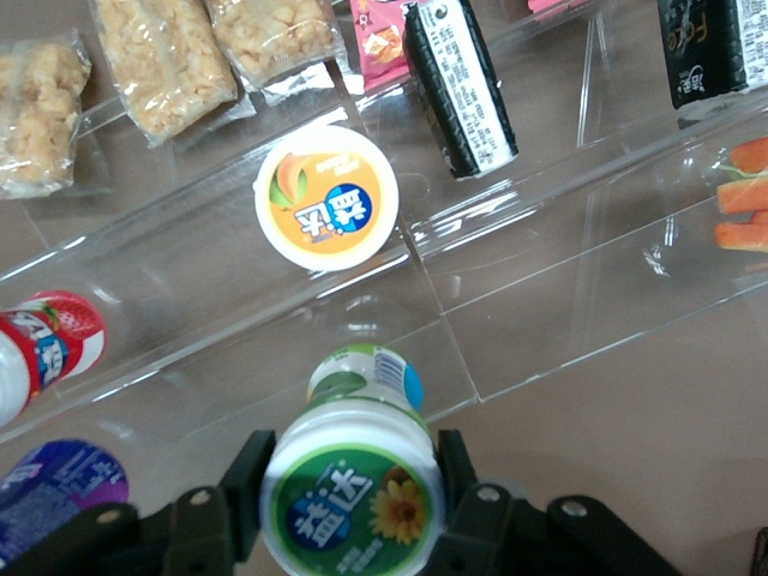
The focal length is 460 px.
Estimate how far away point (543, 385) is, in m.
0.368
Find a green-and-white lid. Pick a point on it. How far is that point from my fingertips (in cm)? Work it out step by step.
Where the fingertips would meet: pixel (360, 447), depth: about 15.5 cm
Green-and-white lid: pixel (353, 495), depth: about 12.8 cm
Ahead = object depth - fingertip depth = 12.8 - 15.5 = -2.7 cm
Right of the fingertips: about 0.0 cm
Down from the fingertips: about 0.4 cm
Distance = sqrt(ahead^2 + right^2 + down^2) = sqrt((-2.7)^2 + 0.0^2 + 0.4^2) = 2.7 cm
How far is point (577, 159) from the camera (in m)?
0.335
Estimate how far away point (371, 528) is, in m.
0.130
